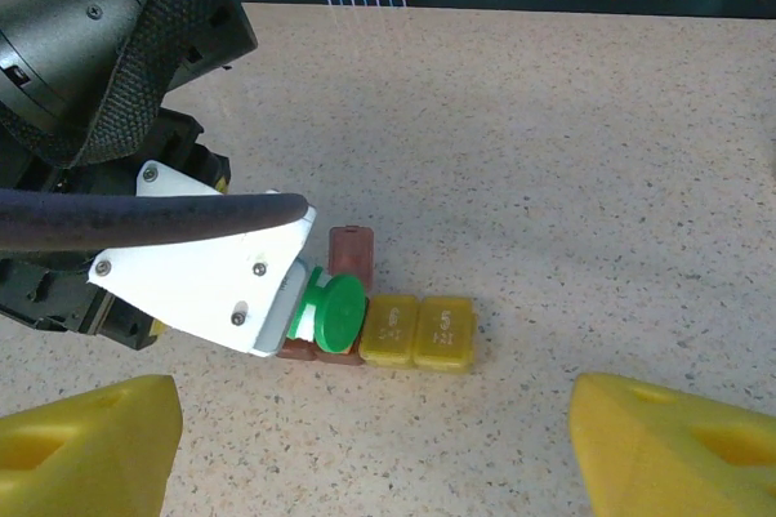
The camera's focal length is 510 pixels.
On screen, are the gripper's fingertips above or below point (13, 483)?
above
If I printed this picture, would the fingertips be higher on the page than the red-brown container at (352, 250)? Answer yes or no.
no
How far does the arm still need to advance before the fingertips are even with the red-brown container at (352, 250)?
0.191 m
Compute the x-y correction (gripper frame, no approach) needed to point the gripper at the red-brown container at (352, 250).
0.010 m to the left / 0.081 m down
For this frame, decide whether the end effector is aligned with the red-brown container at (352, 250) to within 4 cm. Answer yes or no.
no
